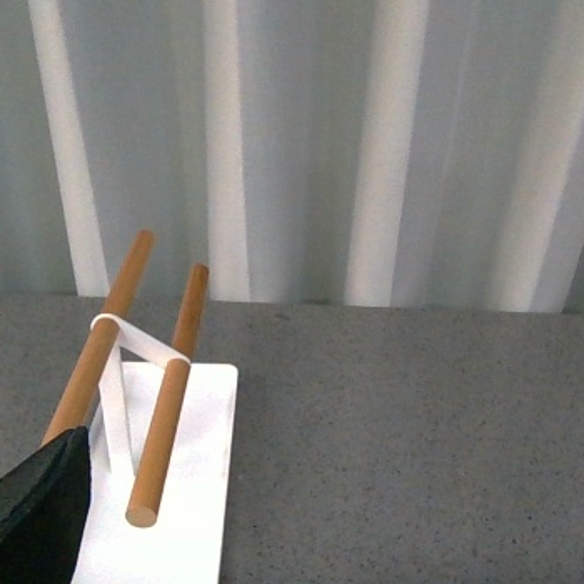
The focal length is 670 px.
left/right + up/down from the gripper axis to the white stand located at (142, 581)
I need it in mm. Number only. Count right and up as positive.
(-101, -268)

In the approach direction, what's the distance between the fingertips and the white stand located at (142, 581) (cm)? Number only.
18.9

